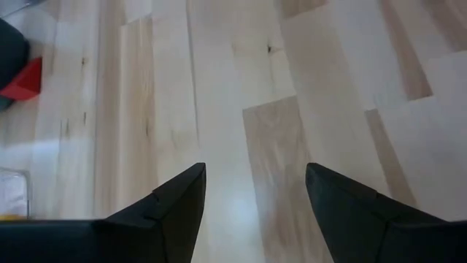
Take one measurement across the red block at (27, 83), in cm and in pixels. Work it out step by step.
Actual size: about 3.4 cm
Opposite edges: (18, 74), (38, 94)
Size in pixels = sqrt((38 - 18)^2 + (94 - 74)^2) = 28 px
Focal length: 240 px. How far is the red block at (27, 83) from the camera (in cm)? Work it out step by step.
Distance from the camera = focal length * actual size / size in pixels = 240 * 3.4 / 28 = 29.1 cm
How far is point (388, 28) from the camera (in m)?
0.18
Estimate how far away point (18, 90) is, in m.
0.29
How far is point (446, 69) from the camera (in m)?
0.16
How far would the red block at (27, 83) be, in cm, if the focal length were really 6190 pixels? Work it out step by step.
Distance from the camera = focal length * actual size / size in pixels = 6190 * 3.4 / 28 = 751.6 cm
